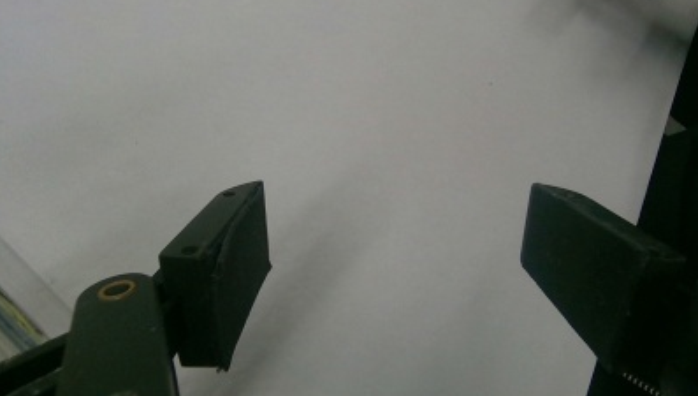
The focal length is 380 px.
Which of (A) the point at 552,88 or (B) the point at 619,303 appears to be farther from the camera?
(A) the point at 552,88

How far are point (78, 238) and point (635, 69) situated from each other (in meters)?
0.361

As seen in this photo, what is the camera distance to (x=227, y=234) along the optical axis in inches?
3.00

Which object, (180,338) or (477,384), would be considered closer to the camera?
(180,338)

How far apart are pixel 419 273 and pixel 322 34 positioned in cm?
13.7

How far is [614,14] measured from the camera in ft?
1.007

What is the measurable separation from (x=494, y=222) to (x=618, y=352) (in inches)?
4.61

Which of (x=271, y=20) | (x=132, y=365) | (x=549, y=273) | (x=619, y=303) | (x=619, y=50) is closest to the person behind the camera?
(x=132, y=365)

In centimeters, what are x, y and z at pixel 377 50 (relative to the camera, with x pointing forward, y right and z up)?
(21.5, 1.6, 8.3)

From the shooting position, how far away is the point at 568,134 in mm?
229

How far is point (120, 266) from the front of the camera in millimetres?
135

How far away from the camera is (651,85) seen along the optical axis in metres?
0.277

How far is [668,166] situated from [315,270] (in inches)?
9.46

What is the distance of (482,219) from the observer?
185 millimetres

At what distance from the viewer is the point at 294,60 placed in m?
0.196

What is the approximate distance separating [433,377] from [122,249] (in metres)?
0.126

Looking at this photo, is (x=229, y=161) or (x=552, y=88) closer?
(x=229, y=161)

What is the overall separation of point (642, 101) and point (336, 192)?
9.62 inches

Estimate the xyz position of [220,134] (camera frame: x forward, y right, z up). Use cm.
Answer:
(16.7, -5.6, 2.7)

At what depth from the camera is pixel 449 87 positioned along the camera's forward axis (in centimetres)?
21.8

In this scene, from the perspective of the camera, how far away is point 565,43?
271 mm

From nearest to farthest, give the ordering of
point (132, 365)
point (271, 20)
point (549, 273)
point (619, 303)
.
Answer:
1. point (132, 365)
2. point (619, 303)
3. point (549, 273)
4. point (271, 20)

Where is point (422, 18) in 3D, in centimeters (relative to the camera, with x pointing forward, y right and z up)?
(23.8, 4.6, 11.2)
